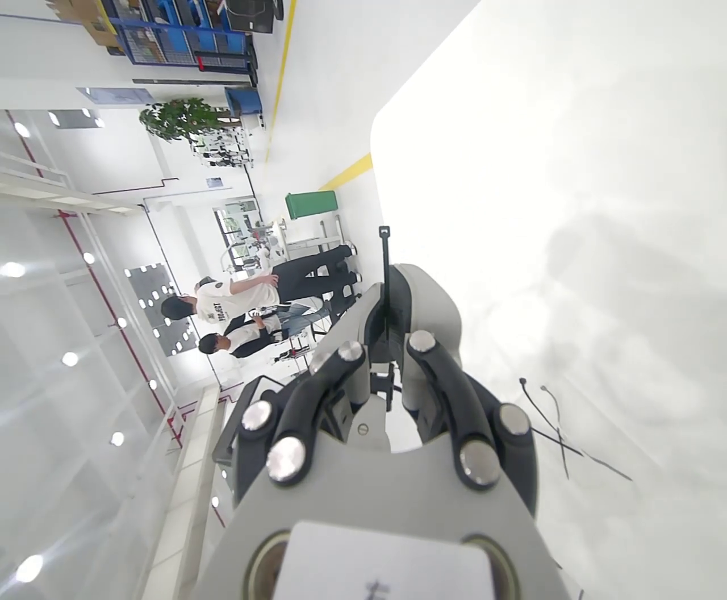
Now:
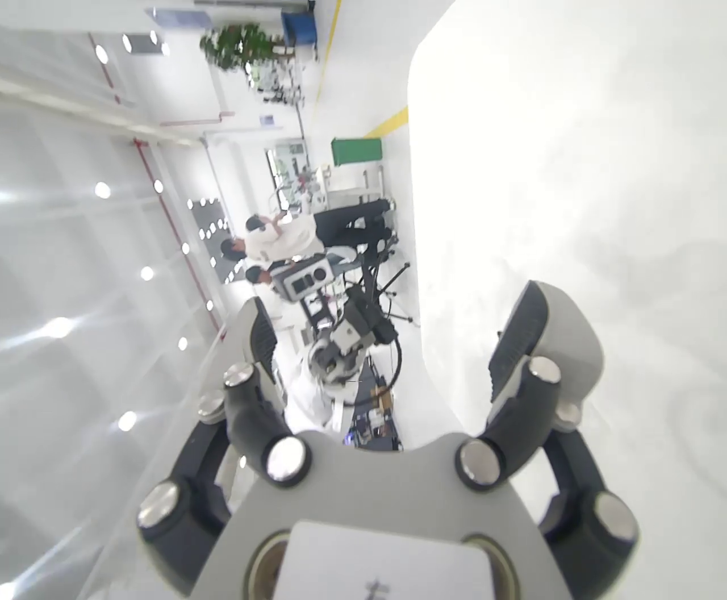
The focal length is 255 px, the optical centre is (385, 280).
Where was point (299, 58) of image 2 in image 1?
[245, 126]
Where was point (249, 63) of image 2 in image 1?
[193, 133]
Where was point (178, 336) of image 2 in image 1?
[111, 430]
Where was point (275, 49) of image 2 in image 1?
[220, 119]
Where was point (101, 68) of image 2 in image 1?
[21, 143]
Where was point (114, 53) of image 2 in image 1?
[37, 128]
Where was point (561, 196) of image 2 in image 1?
[555, 236]
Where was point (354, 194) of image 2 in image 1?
[313, 243]
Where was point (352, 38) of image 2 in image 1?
[297, 108]
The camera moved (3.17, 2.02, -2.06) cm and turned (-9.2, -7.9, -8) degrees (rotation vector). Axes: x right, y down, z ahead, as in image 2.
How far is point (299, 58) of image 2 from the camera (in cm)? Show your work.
Match in image 1: (245, 126)
Lens distortion: small
With the camera's turn undone = (245, 126) rotated by (9.2, 7.9, 8) degrees = (300, 58)
Parallax in x = 300 - 299 = 1 px, too small to triangulate
Depth ~ 440.6 cm
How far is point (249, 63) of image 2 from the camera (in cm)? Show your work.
Match in image 1: (193, 133)
Lens distortion: small
With the camera's turn undone = (193, 133) rotated by (9.2, 7.9, 8) degrees = (250, 64)
Parallax in x = 250 - 249 = 1 px, too small to triangulate
Depth ~ 431.8 cm
